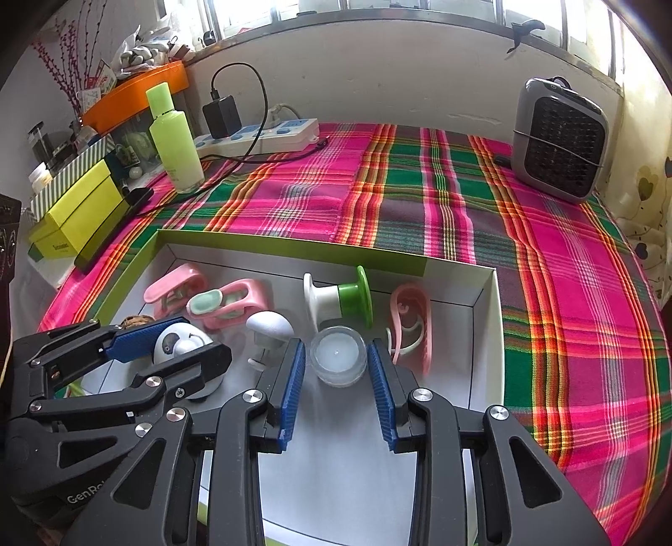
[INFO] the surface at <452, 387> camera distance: 11.4 cm
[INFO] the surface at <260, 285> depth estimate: 15.1 cm
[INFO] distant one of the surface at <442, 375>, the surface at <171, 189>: The surface at <171, 189>
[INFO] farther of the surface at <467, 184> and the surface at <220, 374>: The surface at <467, 184>
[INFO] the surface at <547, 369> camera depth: 10.7 cm
